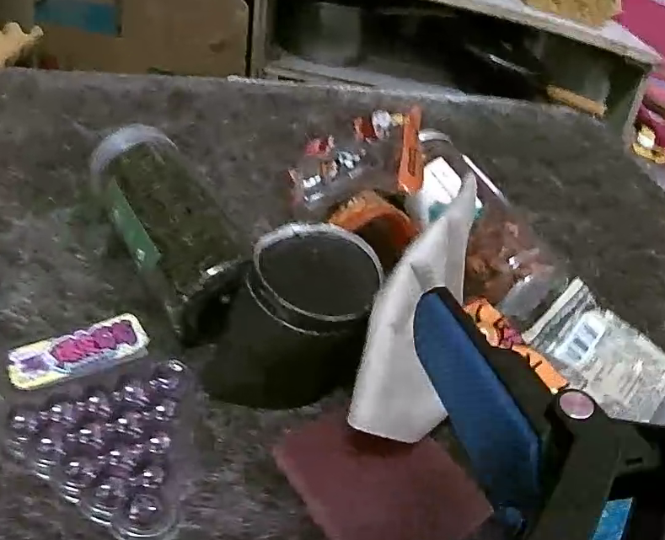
- Can you tell how far the spot at <522, 426> is from the camera? (in mm) Number only.
= 81
- From the camera's point of view, how much farther is the spot at <450, 72> than the spot at <268, 526>? (in mm) Number only.
= 754
- For the spot at <92, 404> and the spot at <117, 50>, whose distance to the camera is larger?
= spot at <117, 50>
- Looking at this photo, what's the depth of the spot at <164, 515>? (in mm) Number only.
= 191
- What depth does the camera see the spot at <266, 307> at? (in mm) Number only.
= 200
- Taking depth into account, what's the distance between the spot at <117, 50> and the spot at <266, 307>? (in mm) Number only.
= 654
- Estimate, in the real 3D scene, the distance from the spot at <92, 404> to the spot at <268, 526>. (in mm) Number only.
= 93
